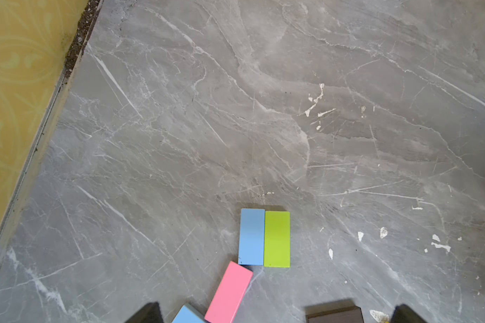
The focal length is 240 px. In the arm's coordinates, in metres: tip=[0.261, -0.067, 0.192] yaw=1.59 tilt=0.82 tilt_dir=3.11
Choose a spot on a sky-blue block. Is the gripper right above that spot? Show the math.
Sky-blue block: pixel (251, 237)
Going straight down, the gripper lands at: (264, 290)
Offset right in the picture ≈ -0.015 m
Offset up in the picture ≈ 0.053 m
Picture right, in the arm's axes = (cos(yaw), sin(yaw)) = (cos(1.59), sin(1.59)) = (-0.019, 1.000)
Picture up, in the arm's axes = (-sin(yaw), cos(yaw)) = (-1.000, -0.019)
Move = offset right * picture right + offset up * picture up = -0.015 * (-0.019, 1.000) + 0.053 * (-1.000, -0.019) = (-0.053, -0.016) m
New position = tip + move = (0.261, -0.067) + (-0.053, -0.016) = (0.208, -0.083) m
Distance to move = sqrt((-0.053)^2 + (-0.016)^2) = 0.055 m
Lined up (within 0.02 m)? 0.055 >= 0.02, so no
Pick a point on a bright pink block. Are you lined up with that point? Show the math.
Bright pink block: pixel (228, 295)
Going straight down, the gripper lands at: (264, 290)
Offset right in the picture ≈ -0.038 m
Offset up in the picture ≈ -0.004 m
Picture right, in the arm's axes = (cos(yaw), sin(yaw)) = (cos(1.59), sin(1.59)) = (-0.019, 1.000)
Picture up, in the arm's axes = (-sin(yaw), cos(yaw)) = (-1.000, -0.019)
Move = offset right * picture right + offset up * picture up = -0.038 * (-0.019, 1.000) + (-0.004) * (-1.000, -0.019) = (0.005, -0.038) m
New position = tip + move = (0.261, -0.067) + (0.005, -0.038) = (0.266, -0.105) m
Distance to move = sqrt(0.005^2 + (-0.038)^2) = 0.038 m
Lined up (within 0.02 m)? 0.038 >= 0.02, so no
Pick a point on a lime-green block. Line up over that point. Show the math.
Lime-green block: pixel (277, 240)
Going straight down, the gripper lands at: (264, 290)
Offset right in the picture ≈ 0.015 m
Offset up in the picture ≈ 0.051 m
Picture right, in the arm's axes = (cos(yaw), sin(yaw)) = (cos(1.59), sin(1.59)) = (-0.019, 1.000)
Picture up, in the arm's axes = (-sin(yaw), cos(yaw)) = (-1.000, -0.019)
Move = offset right * picture right + offset up * picture up = 0.015 * (-0.019, 1.000) + 0.051 * (-1.000, -0.019) = (-0.051, 0.014) m
New position = tip + move = (0.261, -0.067) + (-0.051, 0.014) = (0.210, -0.053) m
Distance to move = sqrt((-0.051)^2 + 0.014^2) = 0.053 m
Lined up to begin with (within 0.02 m)? 0.053 >= 0.02, so no
